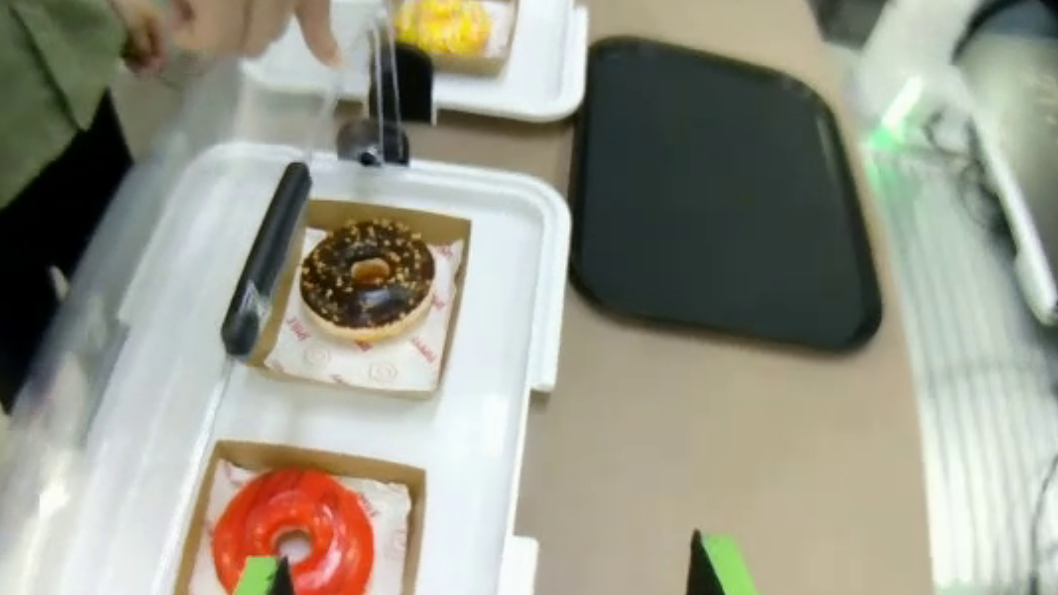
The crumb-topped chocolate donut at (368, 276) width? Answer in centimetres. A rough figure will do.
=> 9 cm
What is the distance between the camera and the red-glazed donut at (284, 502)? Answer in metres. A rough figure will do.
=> 0.39 m
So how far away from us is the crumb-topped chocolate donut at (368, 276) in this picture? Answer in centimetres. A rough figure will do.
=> 50 cm
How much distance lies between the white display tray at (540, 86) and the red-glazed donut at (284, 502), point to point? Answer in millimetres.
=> 442 mm
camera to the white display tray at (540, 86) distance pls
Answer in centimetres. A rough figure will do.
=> 63 cm
